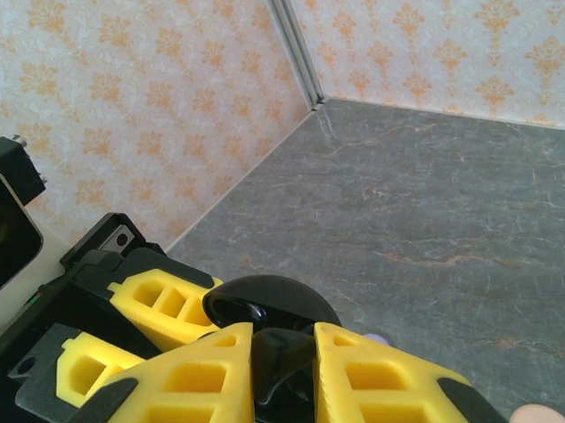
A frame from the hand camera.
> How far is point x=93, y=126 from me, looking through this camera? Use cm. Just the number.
61.3
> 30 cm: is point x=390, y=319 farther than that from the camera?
Yes.
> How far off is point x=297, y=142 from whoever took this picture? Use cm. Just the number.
77.1
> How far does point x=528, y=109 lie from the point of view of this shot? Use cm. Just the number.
54.9
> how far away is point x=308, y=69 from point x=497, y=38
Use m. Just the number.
0.431
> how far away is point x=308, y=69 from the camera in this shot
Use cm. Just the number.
84.3
